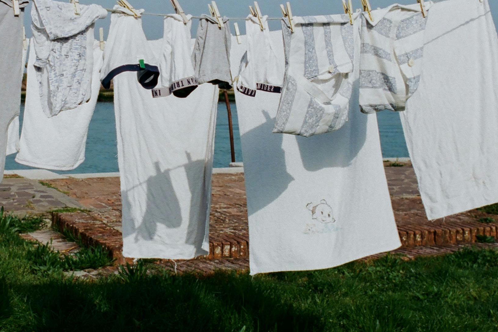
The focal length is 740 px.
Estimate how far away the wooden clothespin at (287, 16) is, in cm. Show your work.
Edge pixels: (285, 2), (290, 31)
Physical size ≈ 13.2 cm
Size in pixels = √((290 - 285)² + (31 - 2)²) = 29 px
Depth = focal length · physical size / size in pixels = 740 · 13.2 / 29 = 336.8 cm
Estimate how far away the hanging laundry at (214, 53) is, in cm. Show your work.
Edge pixels: (211, 20), (212, 83)
Physical size ≈ 29.8 cm
Size in pixels = √((212 - 211)² + (83 - 20)²) = 63 px
Depth = focal length · physical size / size in pixels = 740 · 29.8 / 63 = 350.0 cm
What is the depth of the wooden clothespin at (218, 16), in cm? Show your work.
Edge pixels: (209, 3), (223, 27)
Physical size ≈ 13.5 cm
Size in pixels = √((223 - 209)² + (27 - 3)²) = 28 px
Depth = focal length · physical size / size in pixels = 740 · 13.5 / 28 = 356.8 cm
